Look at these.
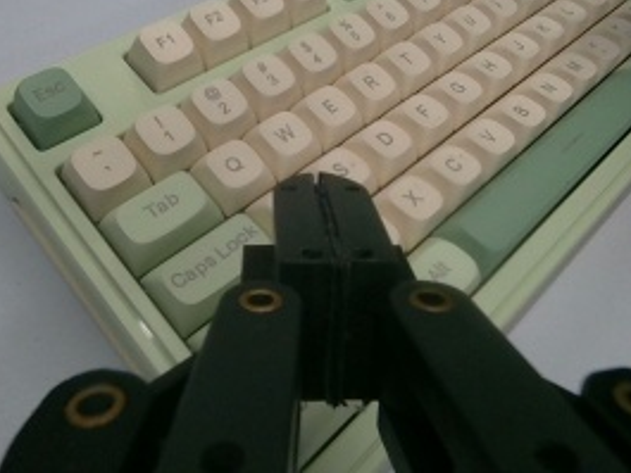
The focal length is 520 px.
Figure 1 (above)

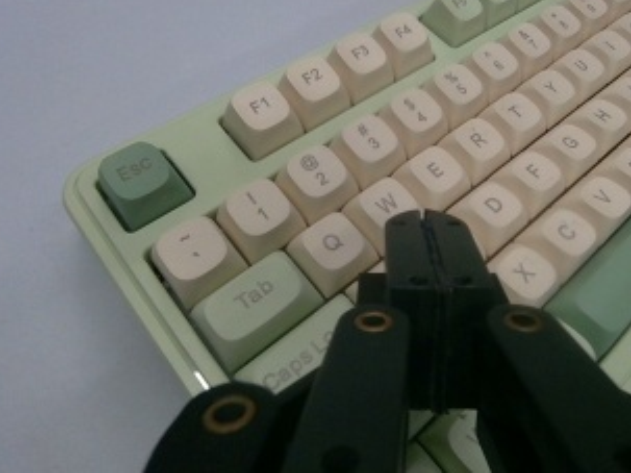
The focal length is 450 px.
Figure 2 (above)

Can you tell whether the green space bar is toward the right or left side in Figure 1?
right

